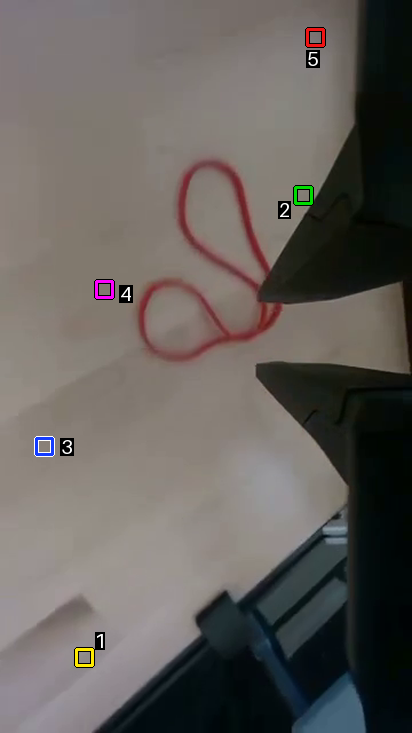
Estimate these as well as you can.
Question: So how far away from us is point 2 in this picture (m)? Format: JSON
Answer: {"estimate_m": 0.176}

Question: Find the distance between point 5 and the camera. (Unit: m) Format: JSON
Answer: {"estimate_m": 0.157}

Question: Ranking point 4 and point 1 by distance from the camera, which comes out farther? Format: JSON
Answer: {"estimate": "point 1"}

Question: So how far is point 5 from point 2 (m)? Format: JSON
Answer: {"estimate_m": 0.062}

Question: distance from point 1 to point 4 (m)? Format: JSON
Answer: {"estimate_m": 0.188}

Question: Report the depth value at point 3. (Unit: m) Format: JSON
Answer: {"estimate_m": 0.150}

